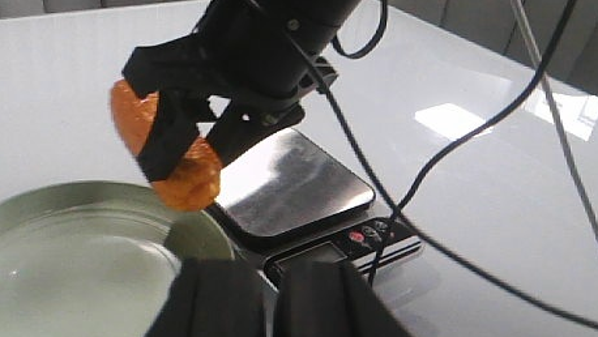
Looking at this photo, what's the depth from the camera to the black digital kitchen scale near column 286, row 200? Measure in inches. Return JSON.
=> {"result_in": 20}
